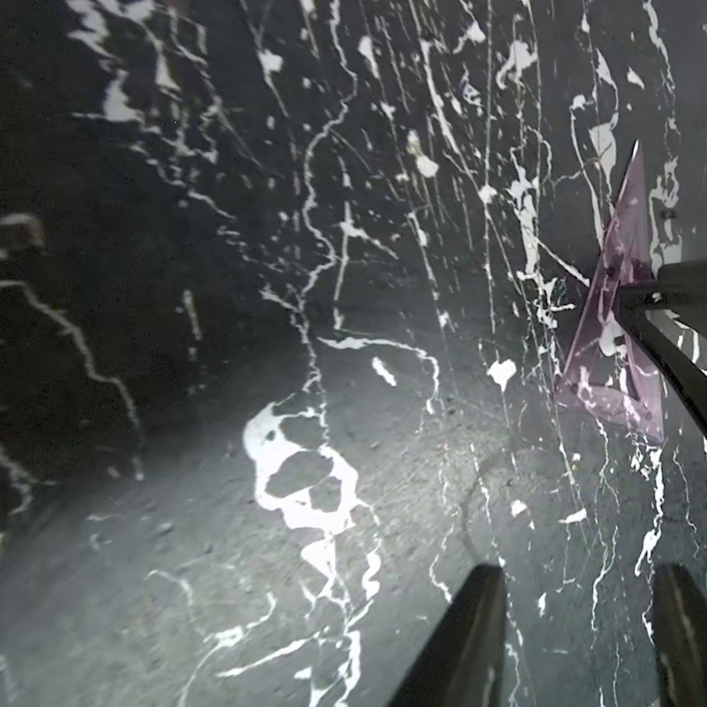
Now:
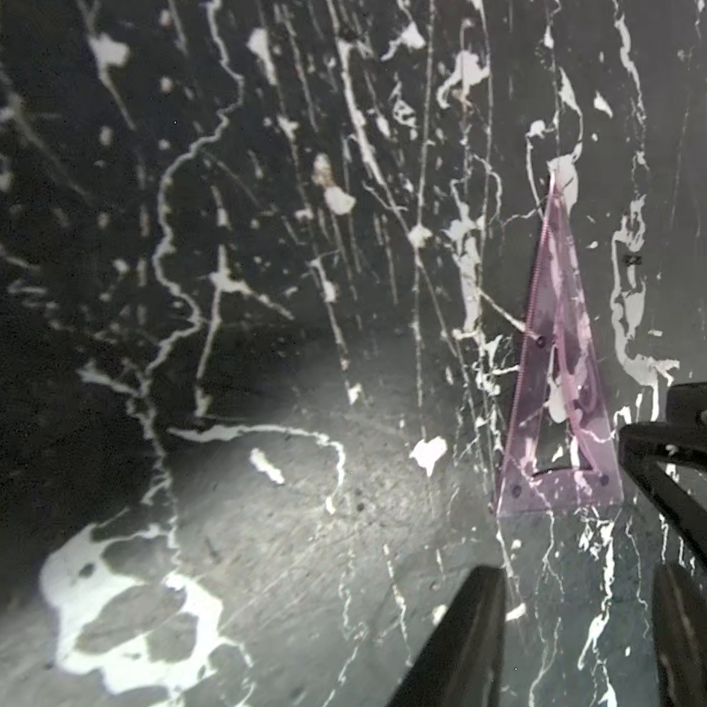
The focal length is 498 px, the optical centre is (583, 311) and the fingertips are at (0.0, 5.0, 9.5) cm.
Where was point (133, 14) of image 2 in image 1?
[284, 33]
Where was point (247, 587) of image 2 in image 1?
[374, 463]
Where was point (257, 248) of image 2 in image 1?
[370, 204]
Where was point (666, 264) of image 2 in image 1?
[701, 219]
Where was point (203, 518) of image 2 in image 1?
[342, 406]
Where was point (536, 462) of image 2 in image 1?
[591, 388]
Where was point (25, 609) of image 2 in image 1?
[235, 458]
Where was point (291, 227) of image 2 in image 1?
[393, 187]
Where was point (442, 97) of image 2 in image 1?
[501, 80]
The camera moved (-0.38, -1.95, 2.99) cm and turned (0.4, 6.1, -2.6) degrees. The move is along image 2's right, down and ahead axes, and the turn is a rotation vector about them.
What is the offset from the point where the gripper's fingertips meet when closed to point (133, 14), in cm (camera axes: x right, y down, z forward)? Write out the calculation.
Match in image 1: (284, 33)
Lens distortion: small
With the camera's turn undone = (284, 33) rotated by (-0.4, -6.1, 2.6) degrees = (222, 2)
Disparity in x = 222 - 133 = 89 px
Pixels from centre = 222 - 583 = -361 px
Depth = (focal length × move right - pixels from centre × move ahead) / disparity = (498 × (-0.38) - (-361) × 2.99) / 89 = (-189.24 - (-1079.39)) / 89 = 890.15 / 89 = 10.0 cm
Right of the camera ≈ -9.1 cm
Down from the camera ≈ -5.6 cm
Offset = (right, down, depth) - fingertips = (-9.1, -5.6, 10.0) - (0.0, 5.0, 9.5) = (-9.1, -10.6, 0.5) cm
Would closing now pinch that exact spot? no
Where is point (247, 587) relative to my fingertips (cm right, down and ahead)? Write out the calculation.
Match in image 1: (374, 463)
Lens distortion: small
With the camera's turn undone = (374, 463) rotated by (-0.4, -6.1, 2.6) degrees = (301, 464)
Disparity in y = 464 - 587 = -123 px
Pixels from centre = 464 - 311 = 153 px
Depth = (focal length × move down - pixels from centre × move ahead) / disparity = (498 × (-1.95) - 153 × 2.99) / (-123) = (-971.1 - 457.47) / (-123) = -1428.57 / (-123) = 11.6 cm
Right of the camera ≈ -7.8 cm
Down from the camera ≈ 6.0 cm
Offset = (right, down, depth) - fingertips = (-7.8, 6.0, 11.6) - (0.0, 5.0, 9.5) = (-7.8, 1.0, 2.1) cm
Would closing now pinch that exact spot? no
